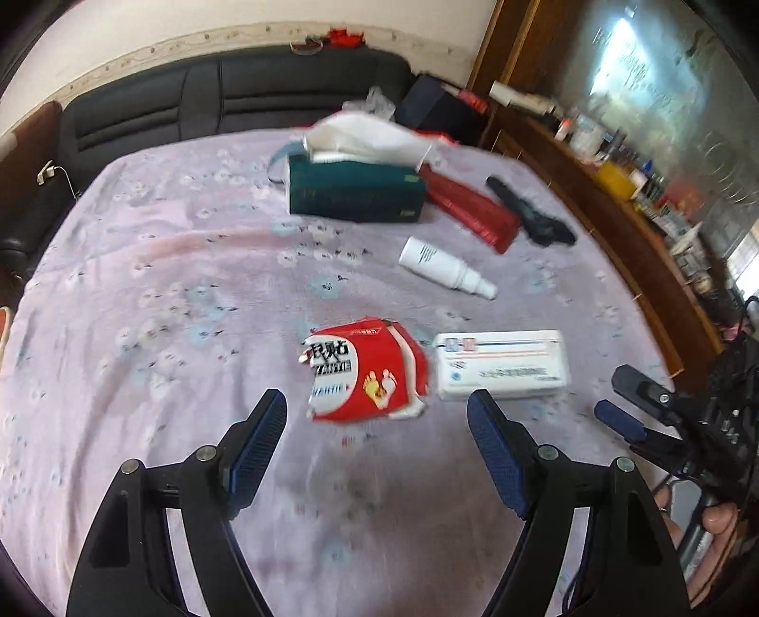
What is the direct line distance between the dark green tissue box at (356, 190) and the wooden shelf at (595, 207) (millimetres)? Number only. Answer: 640
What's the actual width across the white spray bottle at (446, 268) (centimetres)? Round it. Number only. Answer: 3
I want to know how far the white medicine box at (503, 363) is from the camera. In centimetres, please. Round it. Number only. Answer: 21
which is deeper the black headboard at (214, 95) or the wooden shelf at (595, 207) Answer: black headboard
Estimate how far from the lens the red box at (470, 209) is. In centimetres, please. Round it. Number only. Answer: 35
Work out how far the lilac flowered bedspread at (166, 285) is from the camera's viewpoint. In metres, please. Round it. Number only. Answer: 0.22
